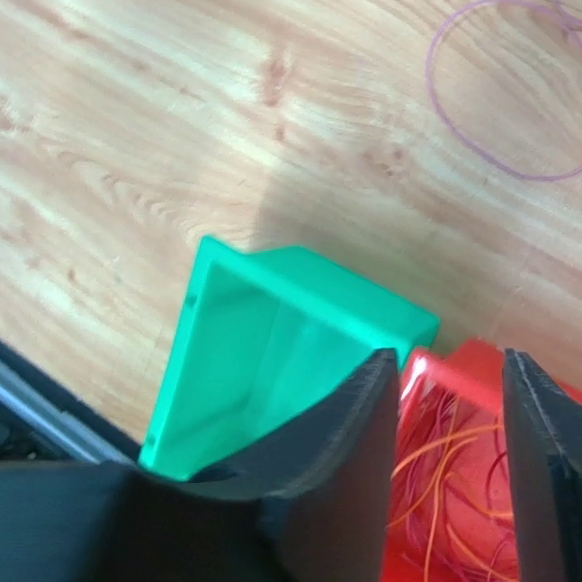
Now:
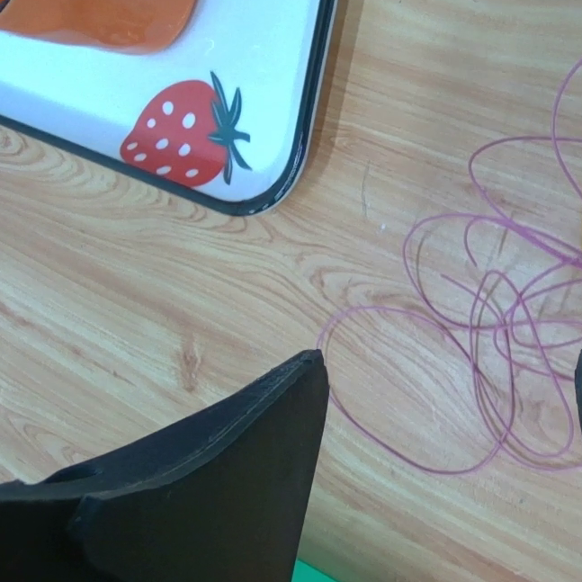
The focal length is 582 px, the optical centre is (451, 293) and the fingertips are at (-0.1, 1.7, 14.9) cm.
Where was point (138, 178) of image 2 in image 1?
out of view
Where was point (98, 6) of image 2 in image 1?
out of view
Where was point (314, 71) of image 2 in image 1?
out of view
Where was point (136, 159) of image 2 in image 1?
out of view
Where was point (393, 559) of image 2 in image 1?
[468, 273]
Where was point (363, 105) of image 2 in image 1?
out of view
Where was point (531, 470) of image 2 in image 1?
out of view
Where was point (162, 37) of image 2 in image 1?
out of view
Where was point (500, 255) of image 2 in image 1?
out of view
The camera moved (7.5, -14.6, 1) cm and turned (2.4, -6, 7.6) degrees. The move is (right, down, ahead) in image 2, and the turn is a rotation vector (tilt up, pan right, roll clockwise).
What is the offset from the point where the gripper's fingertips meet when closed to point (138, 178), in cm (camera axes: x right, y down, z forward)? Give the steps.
Match in image 1: out of view, so can't triangulate
Depth ≈ 31.6 cm
Right of the camera = (x - centre x) × depth / focal length = (138 - 451) × 31.6 / 582 = -17.0 cm
Down from the camera = (y - centre y) × depth / focal length = (178 - 293) × 31.6 / 582 = -6.2 cm
From the fingertips = (right, down, depth) - fingertips = (-17.0, -6.2, 31.6) - (-0.1, 1.7, 14.9) = (-16.9, -7.9, 16.7) cm
Between the fingers? no
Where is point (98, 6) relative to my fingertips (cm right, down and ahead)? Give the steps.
Match in image 1: out of view, so can't triangulate
Depth ≈ 25.6 cm
Right of the camera ≈ -15.7 cm
Down from the camera ≈ -12.8 cm
From the fingertips = (right, down, depth) - fingertips = (-15.7, -12.8, 25.6) - (-0.1, 1.7, 14.9) = (-15.6, -14.5, 10.7) cm
Between the fingers? no
